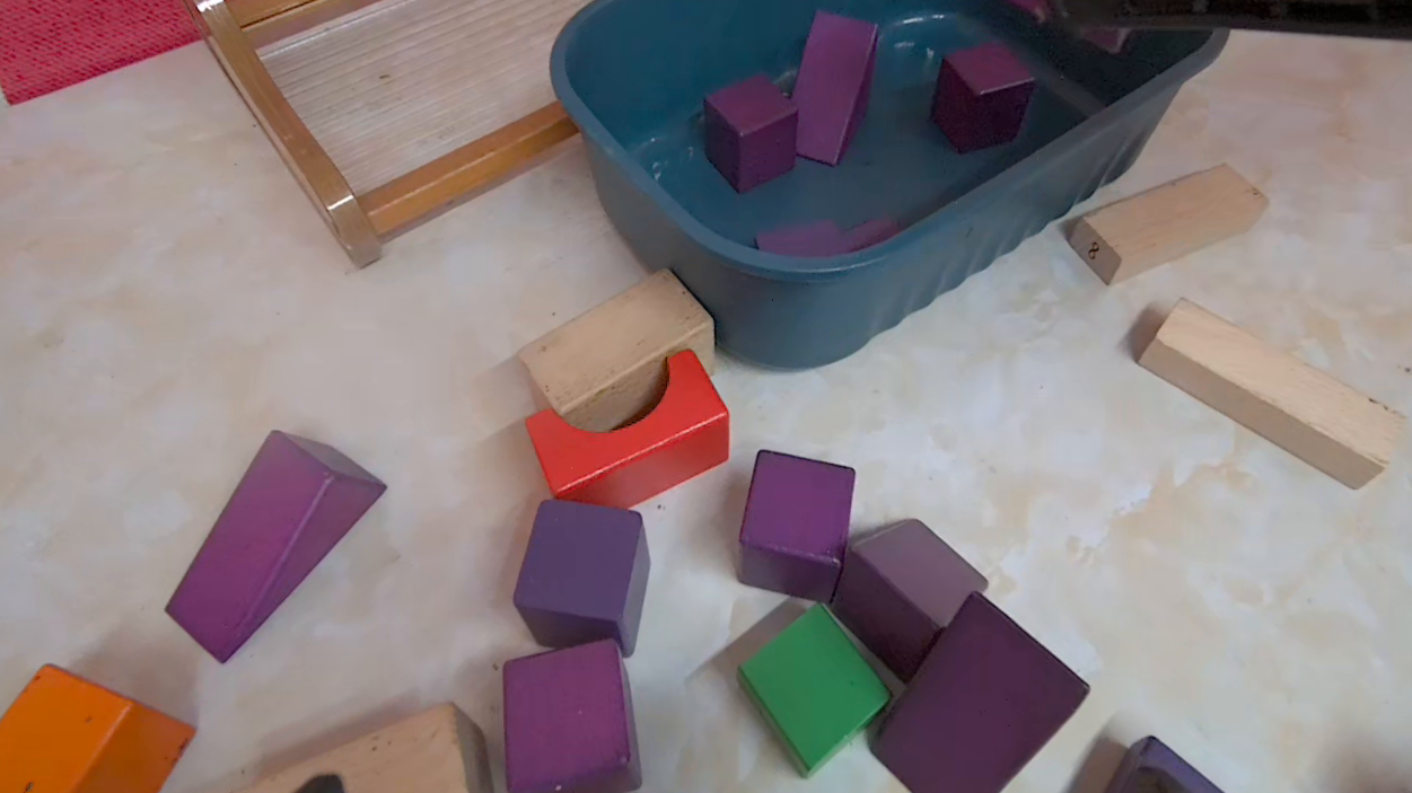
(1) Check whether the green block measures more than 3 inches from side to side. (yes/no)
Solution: No.
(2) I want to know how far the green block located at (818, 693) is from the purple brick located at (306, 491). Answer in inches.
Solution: Approx. 6.3 inches.
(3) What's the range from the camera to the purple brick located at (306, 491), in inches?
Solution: Approx. 9.0 inches.
